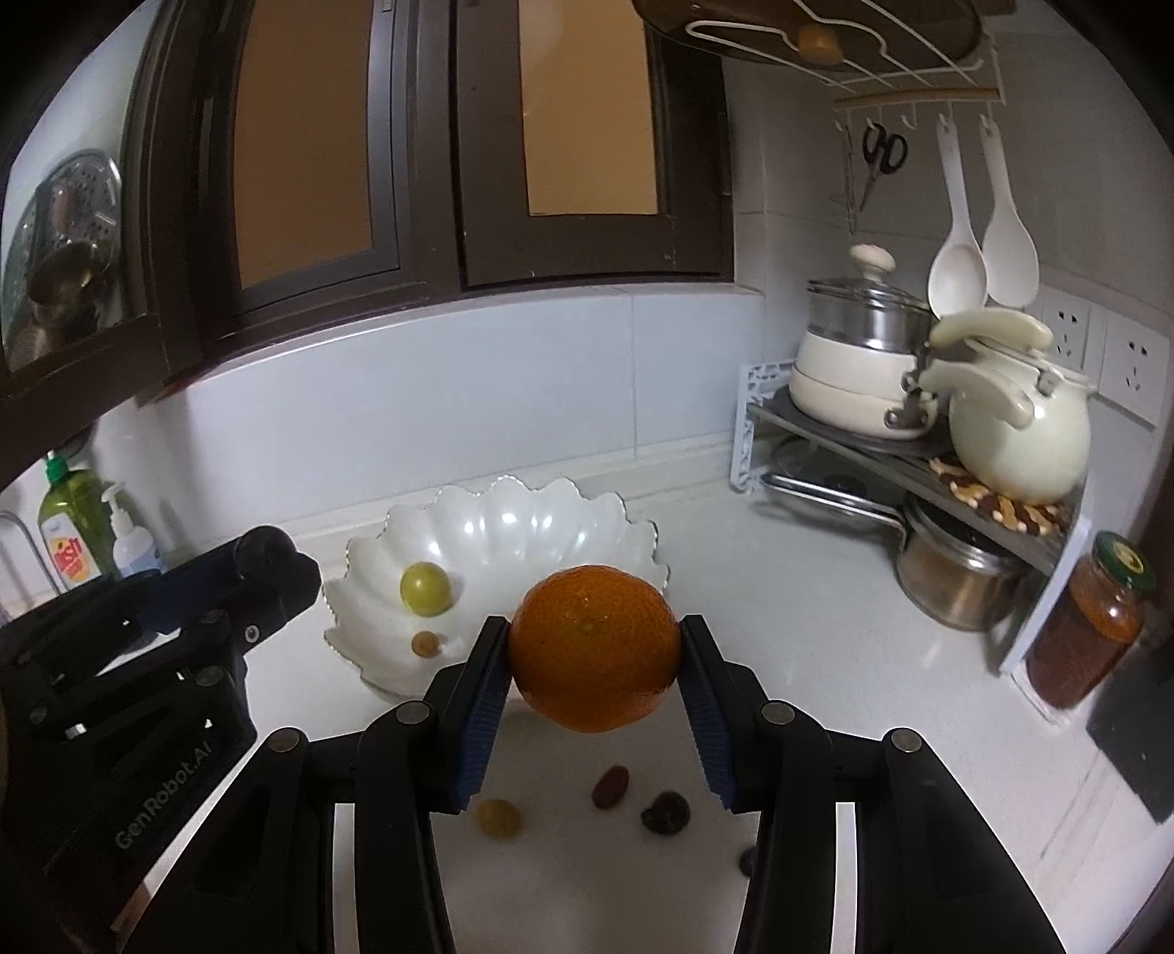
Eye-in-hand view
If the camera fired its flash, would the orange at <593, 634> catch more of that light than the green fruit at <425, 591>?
Yes
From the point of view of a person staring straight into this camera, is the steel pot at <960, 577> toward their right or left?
Left
